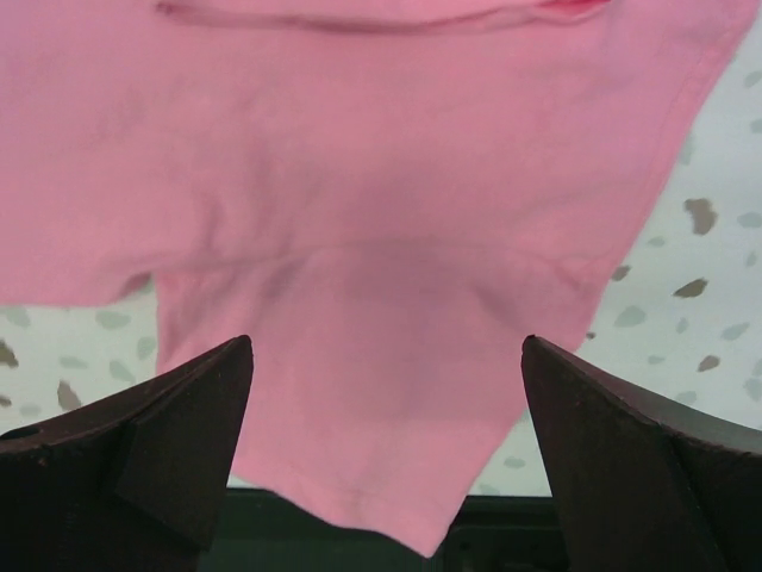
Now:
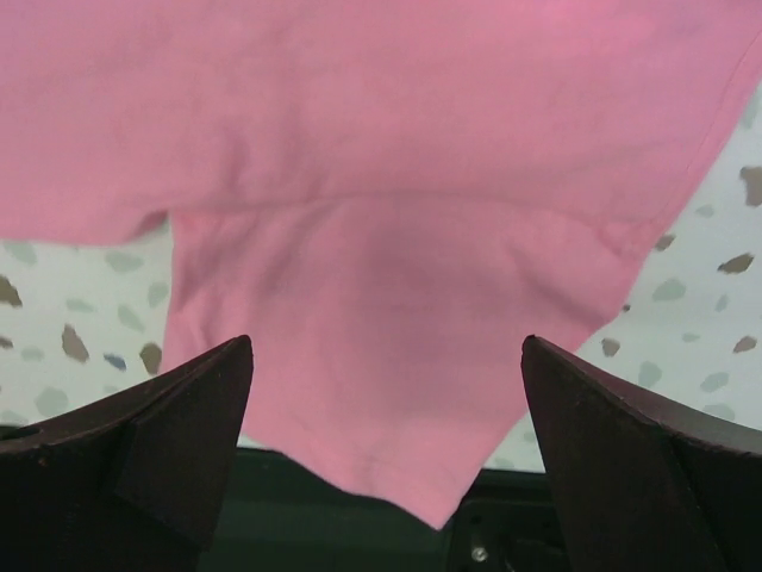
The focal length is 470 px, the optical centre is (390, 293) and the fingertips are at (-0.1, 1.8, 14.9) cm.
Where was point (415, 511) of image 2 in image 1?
[405, 540]
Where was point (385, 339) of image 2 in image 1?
[364, 379]
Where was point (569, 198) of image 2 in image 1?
[527, 238]
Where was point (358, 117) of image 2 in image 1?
[323, 176]
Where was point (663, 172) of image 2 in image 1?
[613, 208]
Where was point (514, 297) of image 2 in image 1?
[483, 332]
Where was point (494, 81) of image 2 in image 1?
[447, 136]
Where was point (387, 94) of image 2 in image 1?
[348, 154]
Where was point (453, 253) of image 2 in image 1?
[421, 295]
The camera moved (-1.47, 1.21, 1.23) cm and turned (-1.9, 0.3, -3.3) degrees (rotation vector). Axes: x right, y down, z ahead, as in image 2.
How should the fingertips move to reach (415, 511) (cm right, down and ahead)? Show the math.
In image 1: (405, 540)
Lens distortion: small
Without the rotation = (405, 540) rotated by (1.9, -0.3, 3.3) degrees = (389, 521)
Parallax in x = 389 - 415 = -26 px
Pixels from centre = 389 - 390 = -1 px
Depth = (focal length * move right - pixels from centre * move ahead) / parallax = (470 * (-1.47) - (-1) * 1.23) / (-26) = (-690.9 - (-1.23)) / (-26) = -689.67 / (-26) = 26.5 cm
Right of the camera = (x - centre x) * depth / focal length = (415 - 390) * 26.5 / 470 = 1.4 cm
Down from the camera = (y - centre y) * depth / focal length = (511 - 293) * 26.5 / 470 = 12.3 cm
From the fingertips = (right, down, depth) - fingertips = (1.4, 12.3, 26.5) - (-0.1, 1.8, 14.9) = (1.5, 10.5, 11.6) cm
Would the fingertips close on that exact spot? no
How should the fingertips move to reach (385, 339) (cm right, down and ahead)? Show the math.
In image 1: (364, 379)
Lens distortion: small
Without the rotation = (364, 379) rotated by (1.9, -0.3, 3.3) degrees = (357, 361)
Parallax in x = 357 - 385 = -28 px
Pixels from centre = 357 - 390 = -33 px
Depth = (focal length * move right - pixels from centre * move ahead) / parallax = (470 * (-1.47) - (-33) * 1.23) / (-28) = (-690.9 - (-40.59)) / (-28) = -650.31 / (-28) = 23.2 cm
Right of the camera = (x - centre x) * depth / focal length = (385 - 390) * 23.2 / 470 = -0.2 cm
Down from the camera = (y - centre y) * depth / focal length = (339 - 293) * 23.2 / 470 = 2.3 cm
From the fingertips = (right, down, depth) - fingertips = (-0.2, 2.3, 23.2) - (-0.1, 1.8, 14.9) = (-0.1, 0.5, 8.3) cm
Would the fingertips close on that exact spot? no
